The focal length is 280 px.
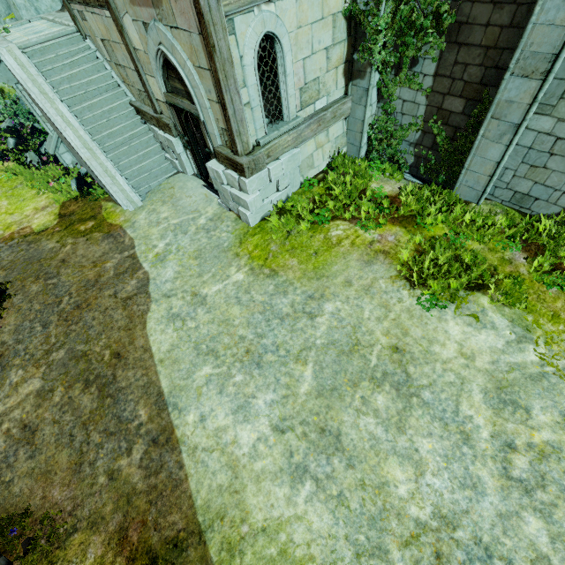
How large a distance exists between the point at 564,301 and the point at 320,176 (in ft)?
21.3

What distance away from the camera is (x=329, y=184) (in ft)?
26.4

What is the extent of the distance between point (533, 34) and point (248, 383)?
811cm

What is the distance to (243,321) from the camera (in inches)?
252

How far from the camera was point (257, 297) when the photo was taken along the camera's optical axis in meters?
6.73

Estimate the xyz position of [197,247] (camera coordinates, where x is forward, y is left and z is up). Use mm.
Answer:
(8000, 2412, 988)

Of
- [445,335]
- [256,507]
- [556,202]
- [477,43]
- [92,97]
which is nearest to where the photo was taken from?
[256,507]

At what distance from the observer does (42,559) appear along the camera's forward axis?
441cm

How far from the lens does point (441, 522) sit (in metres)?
4.01

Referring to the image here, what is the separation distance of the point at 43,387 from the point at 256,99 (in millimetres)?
7834

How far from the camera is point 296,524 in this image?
13.8 ft

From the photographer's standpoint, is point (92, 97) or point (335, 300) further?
point (92, 97)

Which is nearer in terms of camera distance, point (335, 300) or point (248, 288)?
point (335, 300)

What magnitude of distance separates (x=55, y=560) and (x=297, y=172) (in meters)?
9.22

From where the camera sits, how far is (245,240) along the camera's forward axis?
25.8ft

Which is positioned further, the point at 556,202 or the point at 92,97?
the point at 92,97

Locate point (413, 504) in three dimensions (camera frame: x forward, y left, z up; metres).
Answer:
(4.18, -1.94, -3.28)

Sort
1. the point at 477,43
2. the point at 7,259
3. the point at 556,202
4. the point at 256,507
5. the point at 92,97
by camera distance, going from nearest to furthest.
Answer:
the point at 256,507, the point at 477,43, the point at 556,202, the point at 7,259, the point at 92,97

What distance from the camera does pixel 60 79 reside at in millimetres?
9305

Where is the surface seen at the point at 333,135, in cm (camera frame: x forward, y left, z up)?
(855, -154, 445)

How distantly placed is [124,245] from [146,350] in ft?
12.5

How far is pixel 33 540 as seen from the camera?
4.48 meters

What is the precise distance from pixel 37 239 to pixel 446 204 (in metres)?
12.2
